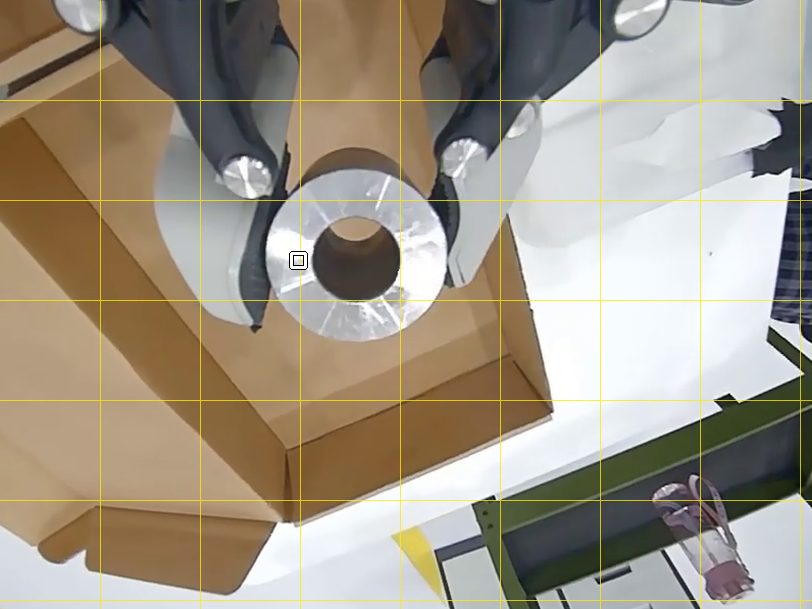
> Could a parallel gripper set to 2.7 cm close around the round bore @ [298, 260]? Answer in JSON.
{"answer": false}
